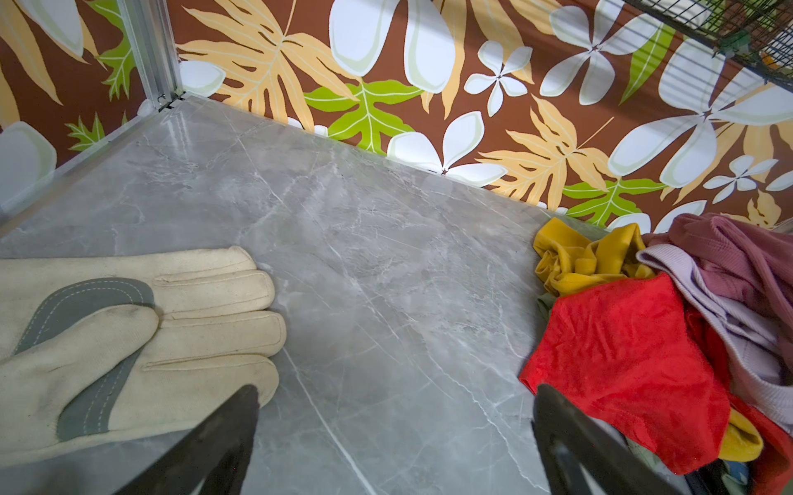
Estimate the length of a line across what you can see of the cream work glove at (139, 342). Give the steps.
True span: about 13.6 cm
Edge pixels: (134, 256), (145, 436)
Span in the image = sqrt((145 - 134)^2 + (436 - 256)^2) = 180 px
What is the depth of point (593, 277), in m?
0.32
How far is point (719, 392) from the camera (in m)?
0.24
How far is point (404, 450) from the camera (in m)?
0.22
